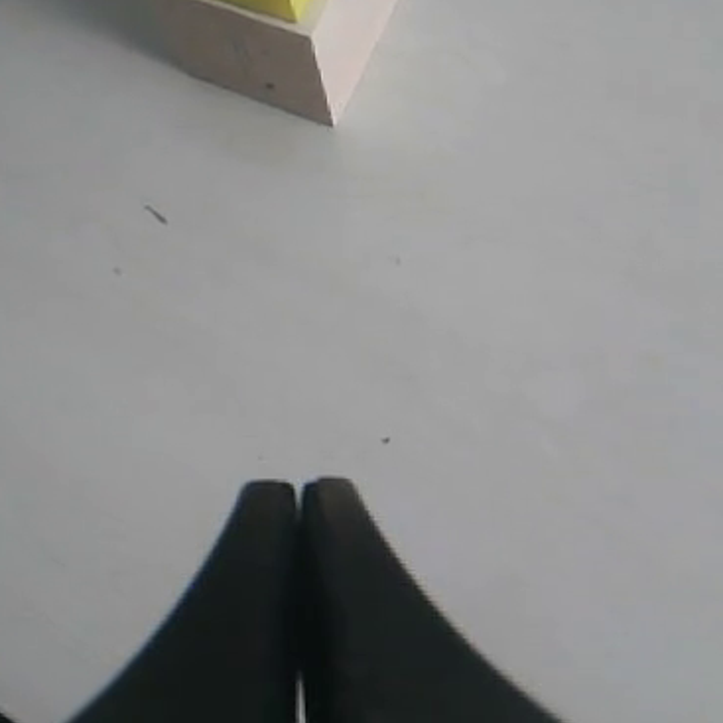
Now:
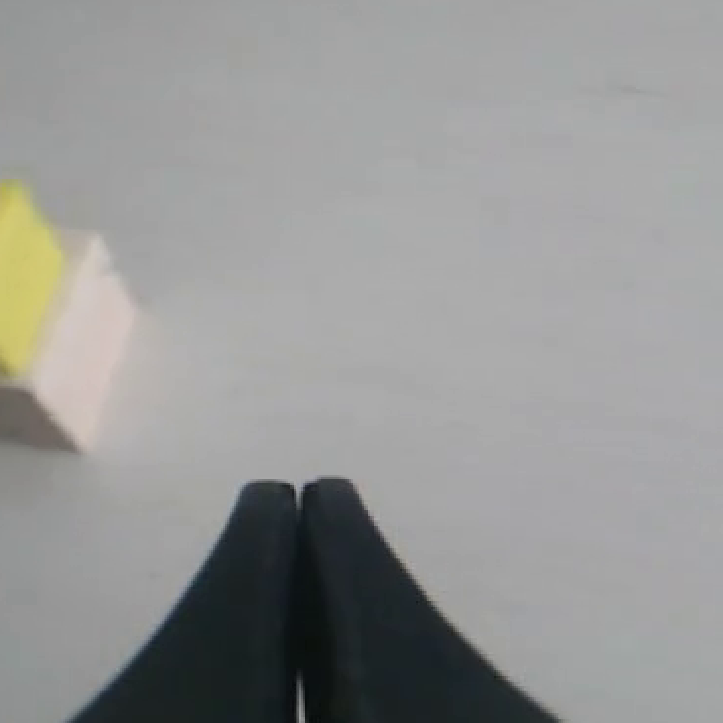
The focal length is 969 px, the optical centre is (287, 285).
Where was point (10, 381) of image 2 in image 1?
[287, 26]
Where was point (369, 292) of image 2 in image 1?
[680, 1]
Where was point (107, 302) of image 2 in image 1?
out of view
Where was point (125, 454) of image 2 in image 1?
[373, 136]
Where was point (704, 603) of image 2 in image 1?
out of view
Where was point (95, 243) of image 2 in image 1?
out of view
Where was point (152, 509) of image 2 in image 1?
[396, 197]
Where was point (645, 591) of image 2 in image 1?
out of view
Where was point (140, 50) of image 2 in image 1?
out of view
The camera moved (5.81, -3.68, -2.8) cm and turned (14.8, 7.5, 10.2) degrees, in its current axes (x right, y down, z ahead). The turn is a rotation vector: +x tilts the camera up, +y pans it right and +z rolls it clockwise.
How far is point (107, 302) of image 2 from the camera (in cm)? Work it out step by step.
Match in image 1: out of view, so can't triangulate
Depth ≈ 47.2 cm
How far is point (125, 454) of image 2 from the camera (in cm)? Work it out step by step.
Match in image 1: (373, 136)
Lens distortion: small
With the camera's turn undone = (373, 136) rotated by (-14.8, -7.5, -10.2) degrees = (240, 385)
Parallax in x = 240 − 125 = 115 px
Pixels from centre = 240 − 287 = -47 px
Depth = (focal length × move right − pixels from centre × move ahead) / parallax = (969 × 5.81 − (-47) × (-2.8)) / 115 = (5629.89 − 131.6) / 115 = 5498.29 / 115 = 47.8 cm
